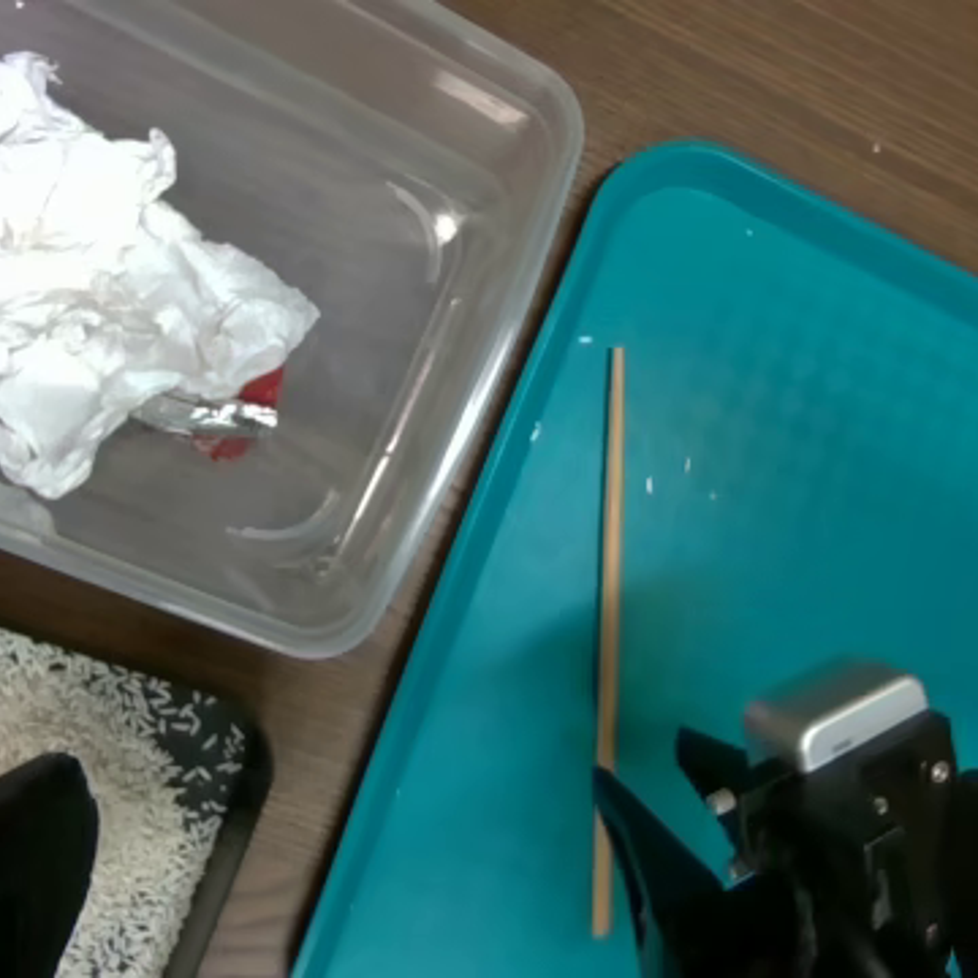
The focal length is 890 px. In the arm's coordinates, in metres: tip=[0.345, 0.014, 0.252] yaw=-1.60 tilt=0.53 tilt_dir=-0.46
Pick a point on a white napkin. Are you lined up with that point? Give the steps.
White napkin: at (61, 308)
Where the gripper would land: (382, 621)
Offset right in the image ≈ -0.097 m
Offset up in the image ≈ 0.094 m
Image right, in the arm's axes = (cos(yaw), sin(yaw)) = (cos(-1.60), sin(-1.60)) = (-0.029, -1.000)
Image up, in the arm's axes = (-sin(yaw), cos(yaw)) = (1.000, -0.029)
Move = offset right × image right + offset up × image up = -0.097 × (-0.029, -1.000) + 0.094 × (1.000, -0.029) = (0.097, 0.094) m
Goal = tip + move = (0.345, 0.014) + (0.097, 0.094) = (0.442, 0.108) m
Length of the move = √(0.097² + 0.094²) = 0.135 m
Lined up (within 0.02 m)? 0.135 ≥ 0.02, so no
